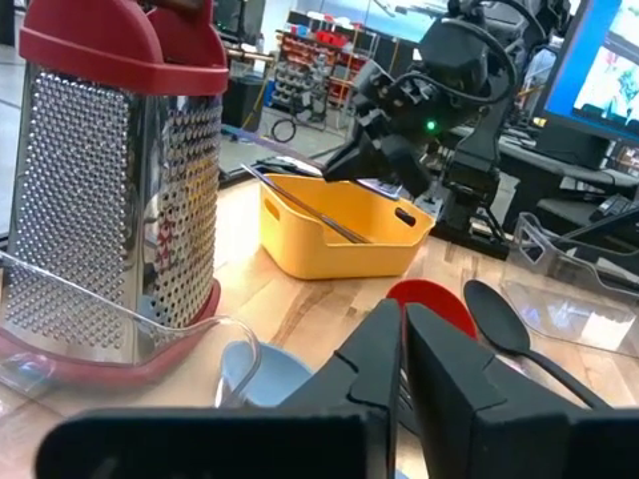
* **farther target (point [404, 209], point [583, 198]):** Point [583, 198].
* **point [113, 346] distance from lens:** 11.1 in.
* **depth reading for point [352, 212]:** 25.0 in.
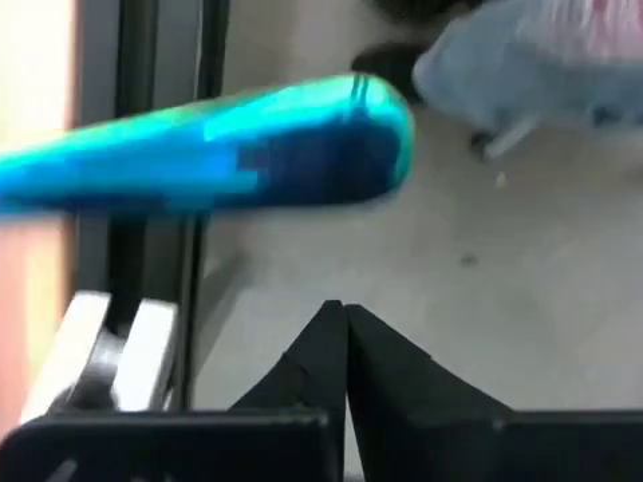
* **farther target (point [75, 371], point [476, 406]):** Point [75, 371].
* **point [16, 232] distance from lens:** 3.4 in.
* **depth reading for point [393, 413]:** 2.6 in.
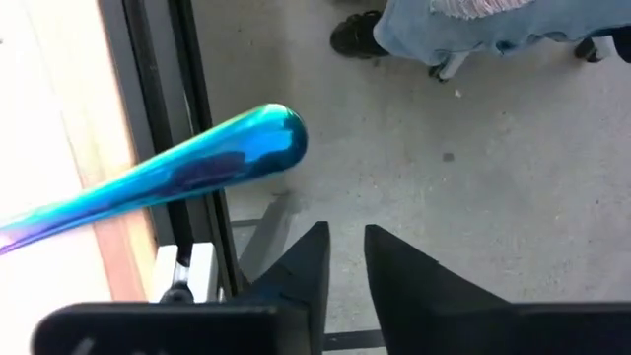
* **farther target (point [217, 203], point [385, 148]):** Point [385, 148].
* **point [381, 216] distance from lens:** 41.0 in.
* **depth reading for point [215, 266]:** 4.6 in.
